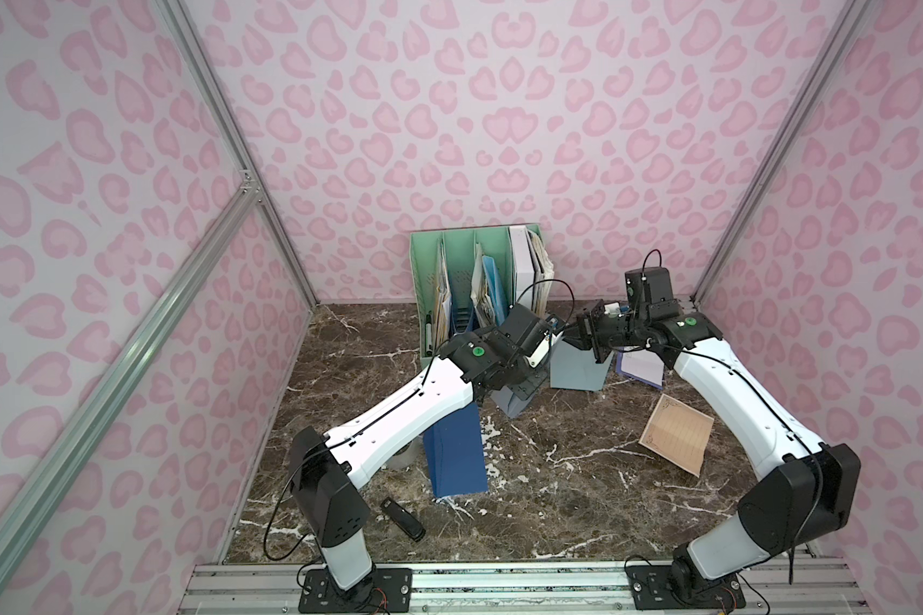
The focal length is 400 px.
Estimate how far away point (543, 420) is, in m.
0.97
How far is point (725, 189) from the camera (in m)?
1.00
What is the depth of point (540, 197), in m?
1.02
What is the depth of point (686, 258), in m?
1.17
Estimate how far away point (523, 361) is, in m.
0.65
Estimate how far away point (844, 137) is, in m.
0.76
